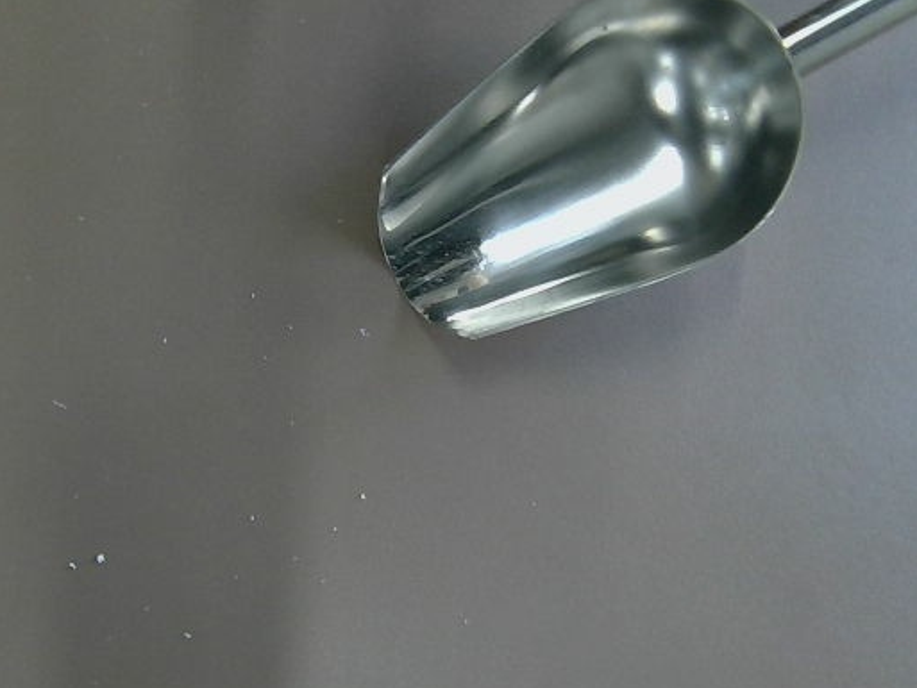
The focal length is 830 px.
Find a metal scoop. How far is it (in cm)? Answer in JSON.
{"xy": [601, 154], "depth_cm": 29.2}
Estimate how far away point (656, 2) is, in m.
0.28
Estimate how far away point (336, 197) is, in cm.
31.6
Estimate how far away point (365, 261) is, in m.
0.32
